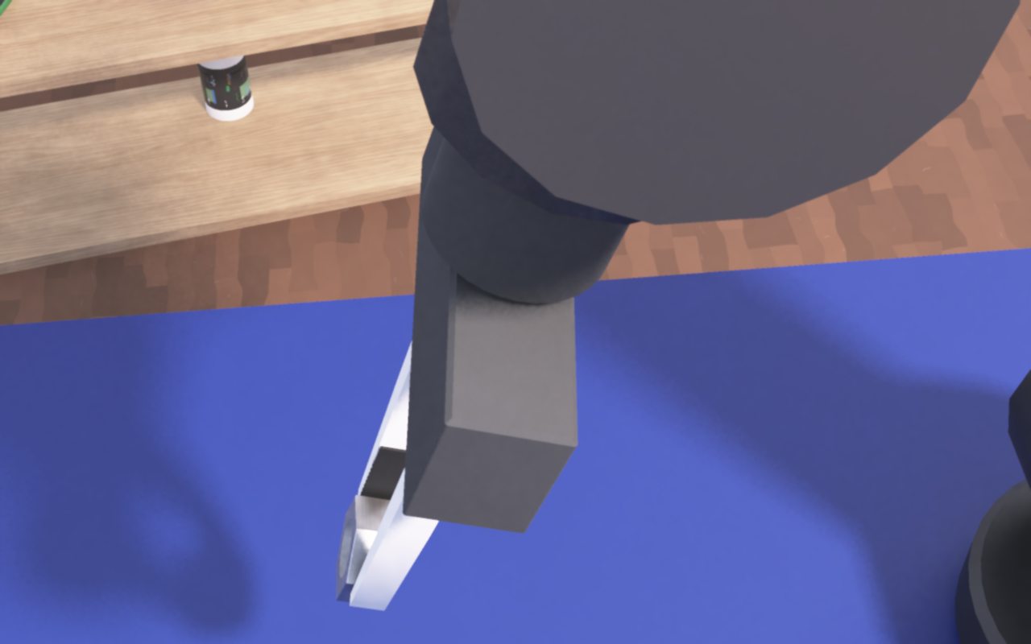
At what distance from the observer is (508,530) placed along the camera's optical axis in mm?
399

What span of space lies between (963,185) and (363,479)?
130.8 centimetres

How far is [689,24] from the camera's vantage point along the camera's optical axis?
0.27 metres

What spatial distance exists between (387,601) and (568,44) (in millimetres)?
285

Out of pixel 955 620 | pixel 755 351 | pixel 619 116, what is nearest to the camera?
pixel 619 116

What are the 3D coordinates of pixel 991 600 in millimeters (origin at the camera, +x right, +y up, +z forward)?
(187, -110, 610)

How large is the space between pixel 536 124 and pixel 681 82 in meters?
0.03

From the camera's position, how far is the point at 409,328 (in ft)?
2.47

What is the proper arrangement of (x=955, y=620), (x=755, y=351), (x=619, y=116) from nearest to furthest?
(x=619, y=116)
(x=955, y=620)
(x=755, y=351)

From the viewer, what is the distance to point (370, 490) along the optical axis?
53.6 centimetres

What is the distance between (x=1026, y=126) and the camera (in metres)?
1.77

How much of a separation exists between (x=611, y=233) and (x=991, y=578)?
320 mm

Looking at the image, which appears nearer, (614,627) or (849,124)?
(849,124)

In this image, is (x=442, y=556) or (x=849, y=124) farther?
(x=442, y=556)

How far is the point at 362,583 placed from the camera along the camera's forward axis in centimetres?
50.3

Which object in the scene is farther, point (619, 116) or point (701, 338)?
point (701, 338)

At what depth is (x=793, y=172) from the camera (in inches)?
11.94

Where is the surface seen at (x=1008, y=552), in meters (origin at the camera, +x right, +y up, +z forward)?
(0.199, -0.093, 0.624)

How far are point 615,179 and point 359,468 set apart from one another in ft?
1.37

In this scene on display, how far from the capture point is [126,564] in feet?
2.18

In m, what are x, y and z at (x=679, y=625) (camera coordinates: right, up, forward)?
(0.068, -0.126, 0.643)

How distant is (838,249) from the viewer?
164.5 cm

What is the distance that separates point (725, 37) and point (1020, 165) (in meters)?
1.55
